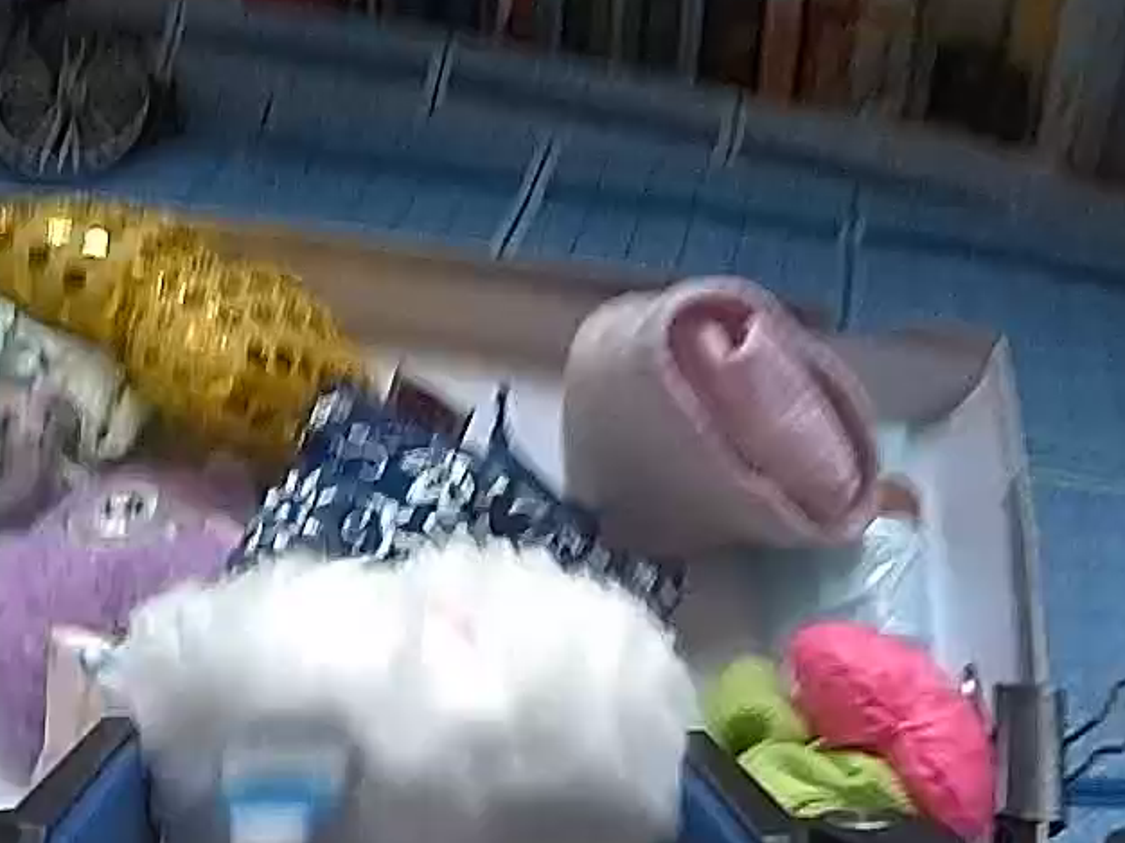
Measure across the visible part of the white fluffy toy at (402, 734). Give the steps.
Real size ≈ 5.3 cm
Endpoints: (146, 760), (697, 705)
Apparent size = √((697 − 146)² + (760 − 705)²) = 554 px
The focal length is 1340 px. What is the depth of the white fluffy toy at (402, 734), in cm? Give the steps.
Distance from the camera = focal length × real size ÷ apparent size = 1340 × 5.3 ÷ 554 = 12.8 cm
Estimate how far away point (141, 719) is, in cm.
12.5
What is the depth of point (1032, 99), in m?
0.476
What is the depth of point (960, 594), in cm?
29.6
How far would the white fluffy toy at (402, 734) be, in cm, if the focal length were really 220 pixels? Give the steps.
Distance from the camera = focal length × real size ÷ apparent size = 220 × 5.3 ÷ 554 = 2.1 cm
